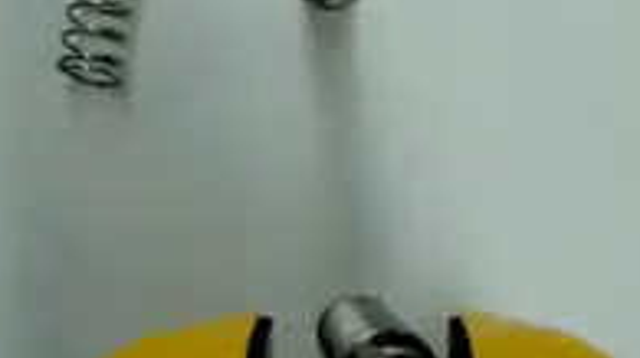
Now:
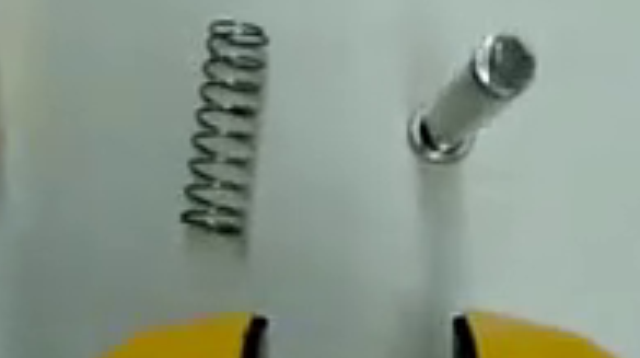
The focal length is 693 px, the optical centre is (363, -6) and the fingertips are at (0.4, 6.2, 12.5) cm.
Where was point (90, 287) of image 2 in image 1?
out of view
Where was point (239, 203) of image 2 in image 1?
[118, 53]
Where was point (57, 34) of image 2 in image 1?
out of view
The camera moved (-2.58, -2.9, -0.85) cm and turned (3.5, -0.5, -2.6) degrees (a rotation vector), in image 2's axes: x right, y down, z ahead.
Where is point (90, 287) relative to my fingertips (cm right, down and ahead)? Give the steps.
In image 1: out of view, so can't triangulate
Depth by eye: about 14.9 cm
Right of the camera: about -6.7 cm
Down from the camera: about 7.1 cm
Offset = (right, down, depth) - fingertips = (-6.7, 7.1, 14.9) - (0.4, 6.2, 12.5) = (-7.1, 0.9, 2.4) cm
Would the fingertips close on that exact spot? no
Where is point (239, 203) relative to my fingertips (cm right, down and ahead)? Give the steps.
In image 1: (118, 53)
Lens distortion: small
With the camera's turn undone = (118, 53) rotated by (-3.5, 0.5, 2.6) degrees = (120, 85)
Shift in x = 120 - 239 = -119 px
Pixels from centre = 120 - 363 = -243 px
Depth = (focal length * move right - pixels from centre * move ahead) / shift = (693 * (-2.58) - (-243) * (-0.85)) / (-119) = (-1787.94 - 206.55) / (-119) = -1994.49 / (-119) = 16.8 cm
Right of the camera: about -3.1 cm
Down from the camera: about 5.3 cm
Offset = (right, down, depth) - fingertips = (-3.1, 5.3, 16.8) - (0.4, 6.2, 12.5) = (-3.5, -0.9, 4.3) cm
Would the fingertips close on that exact spot? no
